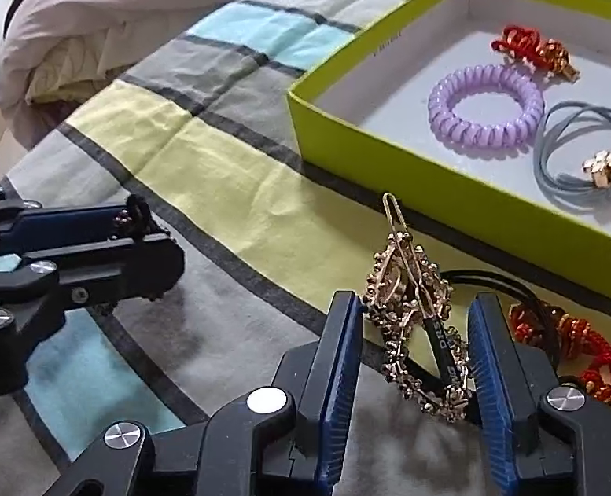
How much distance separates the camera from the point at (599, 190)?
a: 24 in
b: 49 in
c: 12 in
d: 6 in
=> d
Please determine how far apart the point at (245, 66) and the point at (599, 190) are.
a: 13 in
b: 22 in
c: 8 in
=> c
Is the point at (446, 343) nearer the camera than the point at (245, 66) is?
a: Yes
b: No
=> a
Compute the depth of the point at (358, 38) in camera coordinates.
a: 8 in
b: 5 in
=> a
